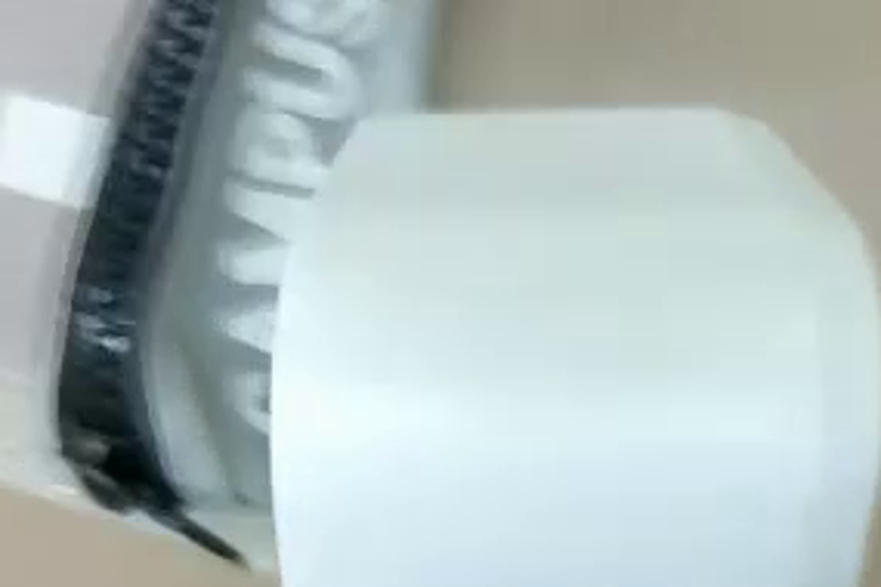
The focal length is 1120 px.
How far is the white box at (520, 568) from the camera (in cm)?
9.1
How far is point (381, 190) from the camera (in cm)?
9.5
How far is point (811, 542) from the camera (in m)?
0.084
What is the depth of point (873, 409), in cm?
8.3
